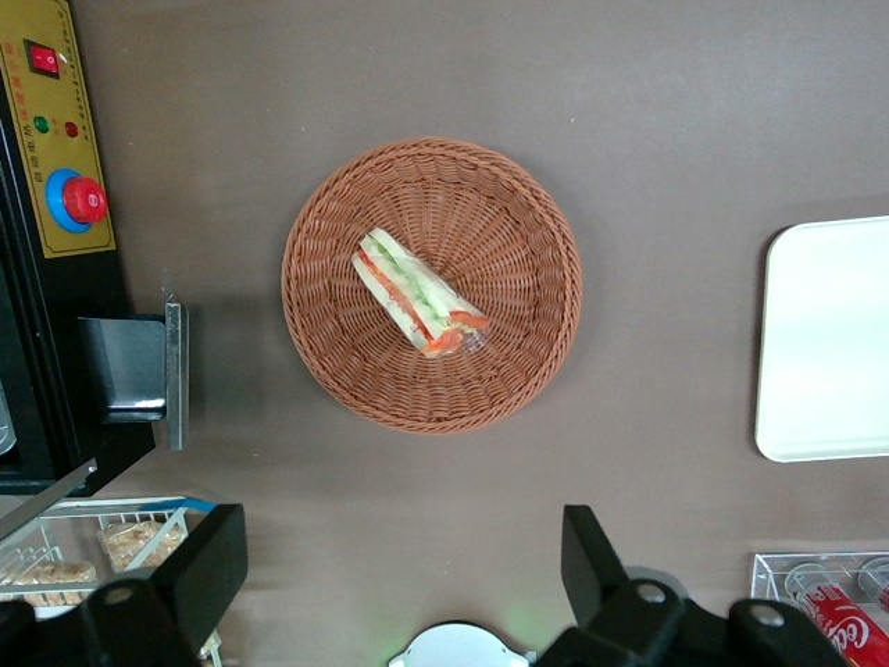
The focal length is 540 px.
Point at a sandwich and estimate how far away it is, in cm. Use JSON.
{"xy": [416, 295], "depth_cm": 48.0}
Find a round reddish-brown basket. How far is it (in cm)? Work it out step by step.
Position in the image: (517, 223)
Edge pixels: (281, 285), (581, 285)
Size in pixels = 581 - 281 = 300 px
Real size ≈ 29.2 cm
Distance = focal length * real size / size in pixels = 540 * 29.2 / 300 = 52.6 cm
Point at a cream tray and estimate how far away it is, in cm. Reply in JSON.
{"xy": [828, 339], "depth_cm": 56.8}
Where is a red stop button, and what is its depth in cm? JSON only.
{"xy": [77, 199], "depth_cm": 48.9}
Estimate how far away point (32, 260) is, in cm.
45.3
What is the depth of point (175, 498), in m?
0.670
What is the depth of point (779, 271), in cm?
55.0
